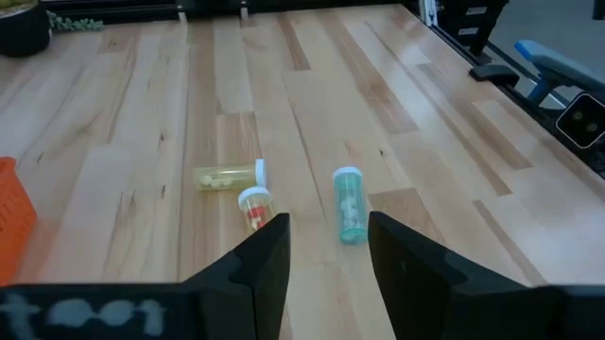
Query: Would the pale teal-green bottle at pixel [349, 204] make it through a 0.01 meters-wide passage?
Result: no
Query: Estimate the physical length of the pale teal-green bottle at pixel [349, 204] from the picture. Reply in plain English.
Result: At its longest, the pale teal-green bottle at pixel [349, 204] measures roughly 0.065 meters.
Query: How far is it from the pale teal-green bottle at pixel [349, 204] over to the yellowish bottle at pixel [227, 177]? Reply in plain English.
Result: The direct distance between the pale teal-green bottle at pixel [349, 204] and the yellowish bottle at pixel [227, 177] works out to 0.112 meters.
